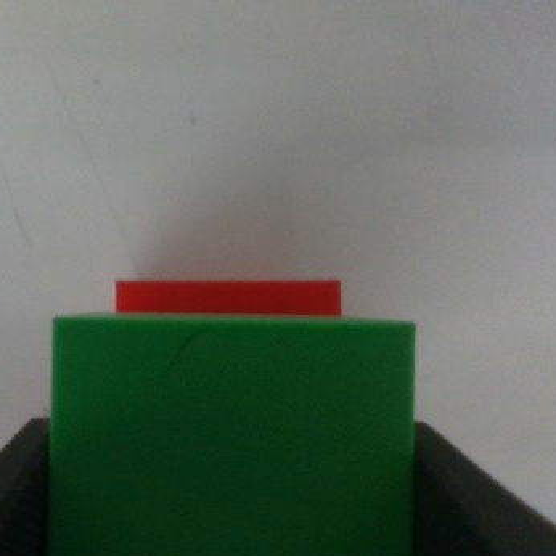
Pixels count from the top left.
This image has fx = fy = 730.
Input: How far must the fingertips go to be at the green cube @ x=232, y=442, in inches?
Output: around 0.6 inches
